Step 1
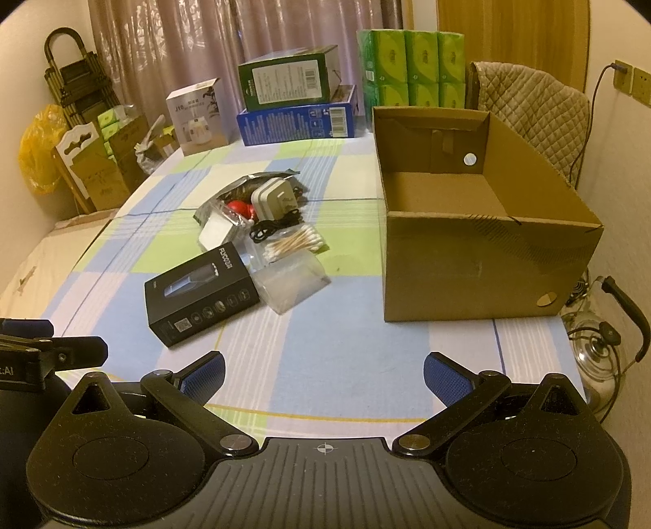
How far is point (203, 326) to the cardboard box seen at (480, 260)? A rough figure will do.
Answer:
about 29 cm
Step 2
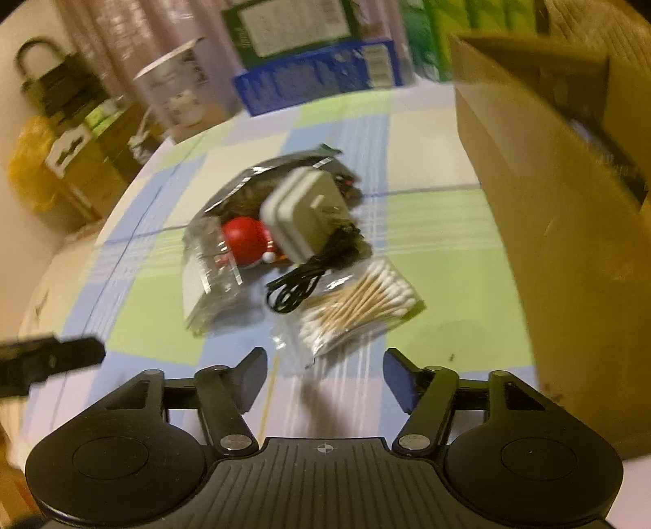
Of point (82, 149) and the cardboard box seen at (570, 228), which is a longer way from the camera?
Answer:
point (82, 149)
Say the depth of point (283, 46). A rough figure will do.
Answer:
about 37 cm
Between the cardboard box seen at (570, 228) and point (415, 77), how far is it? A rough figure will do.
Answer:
about 47 cm
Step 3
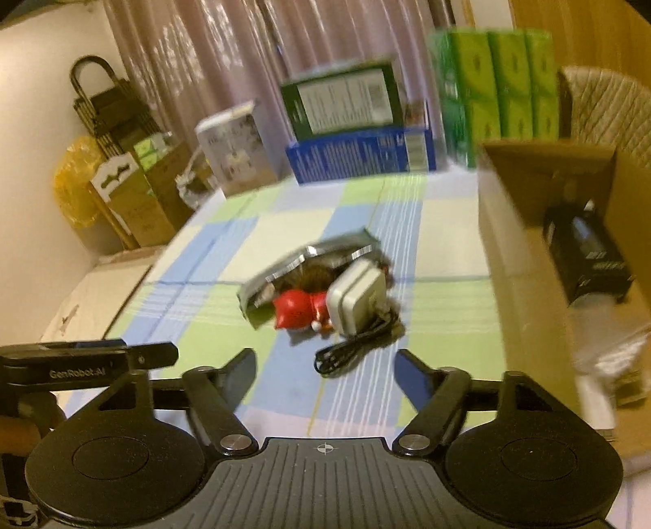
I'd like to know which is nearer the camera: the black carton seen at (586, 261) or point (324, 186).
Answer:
the black carton seen at (586, 261)
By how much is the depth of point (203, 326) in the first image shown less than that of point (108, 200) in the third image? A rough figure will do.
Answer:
86 cm
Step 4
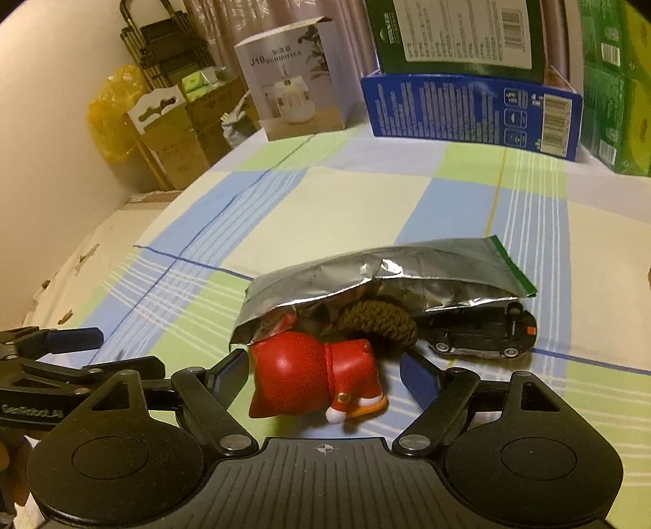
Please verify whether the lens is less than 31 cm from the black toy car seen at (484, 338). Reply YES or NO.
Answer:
YES
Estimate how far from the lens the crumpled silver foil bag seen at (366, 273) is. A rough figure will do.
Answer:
about 16 cm
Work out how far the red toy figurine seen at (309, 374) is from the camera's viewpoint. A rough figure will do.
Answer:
about 13 cm
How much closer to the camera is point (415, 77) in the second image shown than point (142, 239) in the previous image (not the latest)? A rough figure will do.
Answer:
82 cm
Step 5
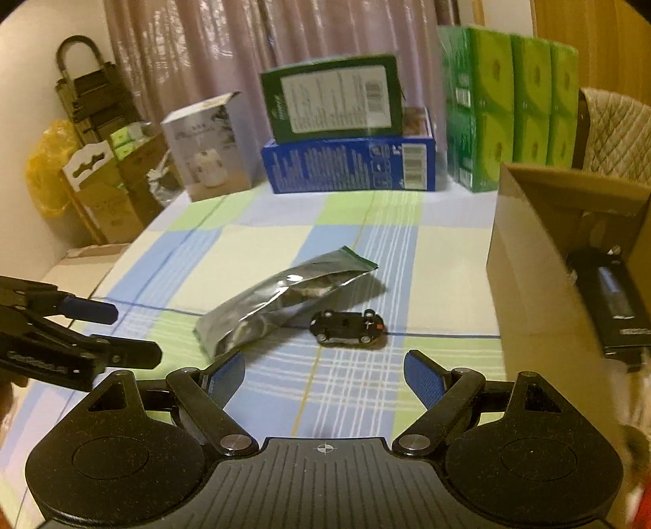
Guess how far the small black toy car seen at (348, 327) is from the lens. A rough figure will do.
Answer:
about 27 cm
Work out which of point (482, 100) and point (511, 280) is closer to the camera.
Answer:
point (511, 280)
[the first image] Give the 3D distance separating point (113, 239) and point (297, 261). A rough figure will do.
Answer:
about 42 cm
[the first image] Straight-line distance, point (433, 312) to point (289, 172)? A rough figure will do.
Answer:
about 37 cm
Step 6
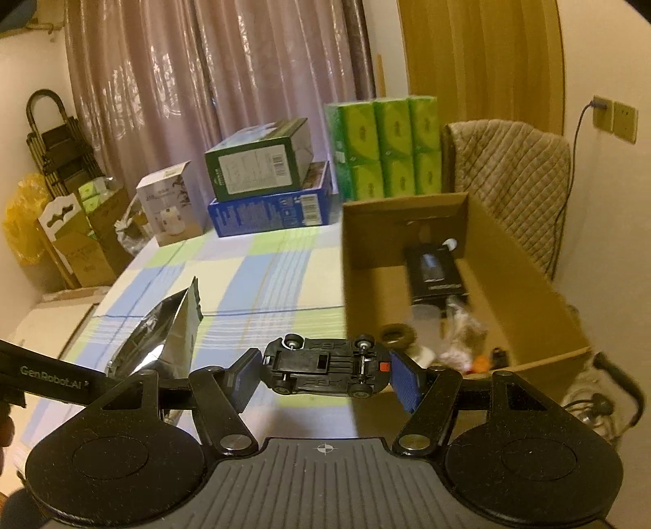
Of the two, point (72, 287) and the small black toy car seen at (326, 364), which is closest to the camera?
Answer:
the small black toy car seen at (326, 364)
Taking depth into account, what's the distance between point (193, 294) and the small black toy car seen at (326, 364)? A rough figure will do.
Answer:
about 12 cm
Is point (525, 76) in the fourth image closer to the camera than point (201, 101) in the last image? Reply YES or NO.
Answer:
YES
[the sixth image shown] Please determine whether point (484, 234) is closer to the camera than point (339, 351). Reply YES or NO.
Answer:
NO
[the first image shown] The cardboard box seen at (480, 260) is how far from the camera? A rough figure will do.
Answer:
about 24 cm
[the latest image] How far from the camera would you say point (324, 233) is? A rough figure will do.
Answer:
about 66 cm
